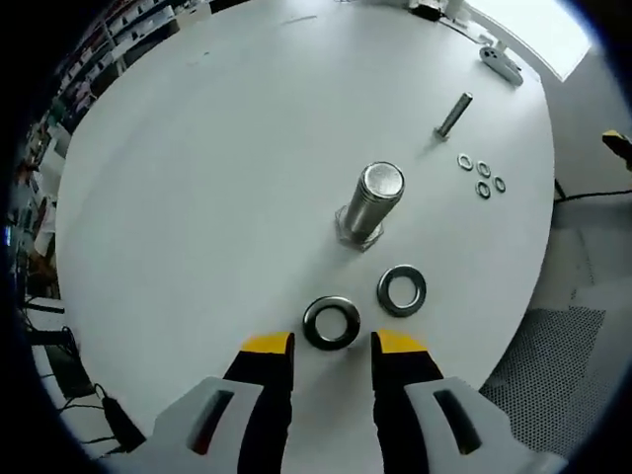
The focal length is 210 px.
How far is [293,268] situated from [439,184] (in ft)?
0.456

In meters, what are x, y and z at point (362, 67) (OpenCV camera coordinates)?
(0.043, -0.220, 0.196)

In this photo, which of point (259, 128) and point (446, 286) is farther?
point (259, 128)

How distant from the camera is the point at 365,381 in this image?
0.122m

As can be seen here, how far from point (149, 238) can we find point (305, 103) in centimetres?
19.7

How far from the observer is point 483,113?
0.635ft

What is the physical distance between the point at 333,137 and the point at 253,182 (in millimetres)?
77

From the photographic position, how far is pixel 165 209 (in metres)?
0.145

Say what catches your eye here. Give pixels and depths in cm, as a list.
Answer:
- white table (217, 178): 15.2 cm
- stud (370, 202): 8.7 cm

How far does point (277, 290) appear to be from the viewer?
13.5 cm

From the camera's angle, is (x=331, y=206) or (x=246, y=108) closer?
(x=331, y=206)

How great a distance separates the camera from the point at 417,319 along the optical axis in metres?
0.133

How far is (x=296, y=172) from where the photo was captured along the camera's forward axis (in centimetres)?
15.5

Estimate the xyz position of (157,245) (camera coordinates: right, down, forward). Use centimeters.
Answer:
(-15.0, 0.4, 13.7)

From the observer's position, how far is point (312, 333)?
0.126 meters

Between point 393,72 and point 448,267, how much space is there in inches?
9.67

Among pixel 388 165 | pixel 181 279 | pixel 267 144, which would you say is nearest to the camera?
pixel 388 165

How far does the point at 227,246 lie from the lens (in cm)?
14.0
